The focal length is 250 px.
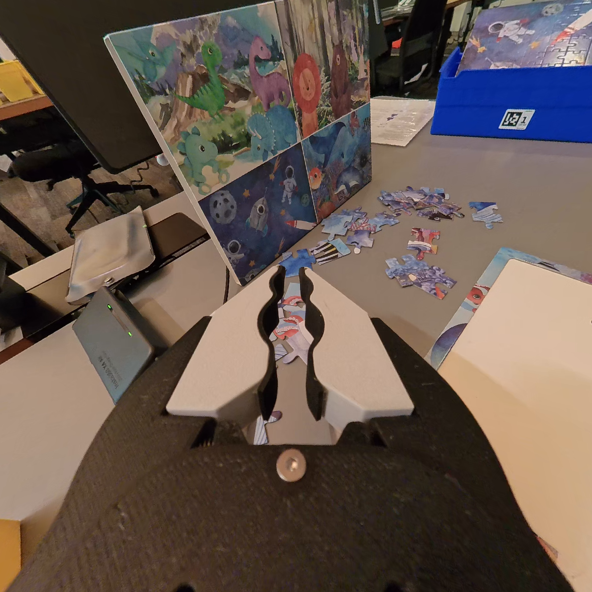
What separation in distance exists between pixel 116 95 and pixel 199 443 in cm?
26.0

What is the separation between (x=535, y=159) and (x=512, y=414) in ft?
1.49

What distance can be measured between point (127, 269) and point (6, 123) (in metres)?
1.44

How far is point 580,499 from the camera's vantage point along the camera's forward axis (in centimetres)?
15.4

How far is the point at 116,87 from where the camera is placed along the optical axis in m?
0.19

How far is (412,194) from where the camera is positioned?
0.39 meters

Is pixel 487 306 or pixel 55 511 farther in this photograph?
pixel 487 306

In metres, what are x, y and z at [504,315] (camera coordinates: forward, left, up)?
(0.239, -0.201, -0.019)

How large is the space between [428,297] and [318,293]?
0.659 ft

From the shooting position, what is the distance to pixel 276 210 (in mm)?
301

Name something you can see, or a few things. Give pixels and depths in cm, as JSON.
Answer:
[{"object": "silver pouch", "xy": [108, 253], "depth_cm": 34.8}, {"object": "propped picture board", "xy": [243, 128], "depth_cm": 23.8}, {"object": "grey table", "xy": [480, 179], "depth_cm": 39.3}, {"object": "white board", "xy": [525, 368], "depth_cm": 20.7}]

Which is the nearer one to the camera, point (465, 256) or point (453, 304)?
point (453, 304)

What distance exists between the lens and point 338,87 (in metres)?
0.30

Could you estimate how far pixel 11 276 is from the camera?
36.9 centimetres

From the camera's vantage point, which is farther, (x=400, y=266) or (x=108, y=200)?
(x=108, y=200)

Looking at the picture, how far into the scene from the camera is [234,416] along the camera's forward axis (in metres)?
0.07

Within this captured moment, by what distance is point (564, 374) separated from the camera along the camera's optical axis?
201mm

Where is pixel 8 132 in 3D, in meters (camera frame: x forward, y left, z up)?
(1.072, 1.240, 0.707)
